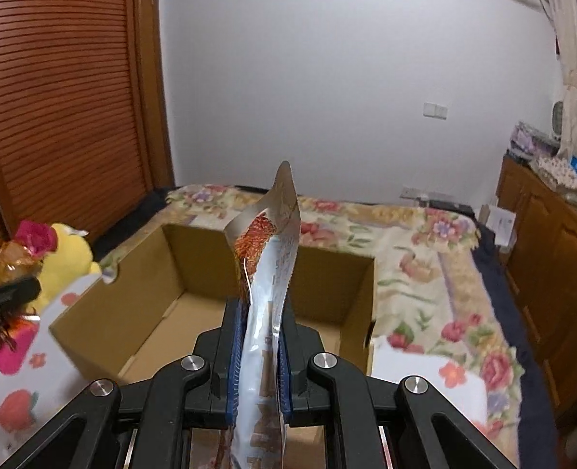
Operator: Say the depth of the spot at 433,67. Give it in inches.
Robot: approximately 60.1 in
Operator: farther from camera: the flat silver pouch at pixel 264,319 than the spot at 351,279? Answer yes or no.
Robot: no
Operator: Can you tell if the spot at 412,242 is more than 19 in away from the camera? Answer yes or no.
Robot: yes
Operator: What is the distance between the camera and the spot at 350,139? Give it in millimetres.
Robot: approximately 1919 mm
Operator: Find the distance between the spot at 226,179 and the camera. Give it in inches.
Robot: approximately 90.1 in
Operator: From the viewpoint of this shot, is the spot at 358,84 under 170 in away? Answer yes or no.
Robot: yes
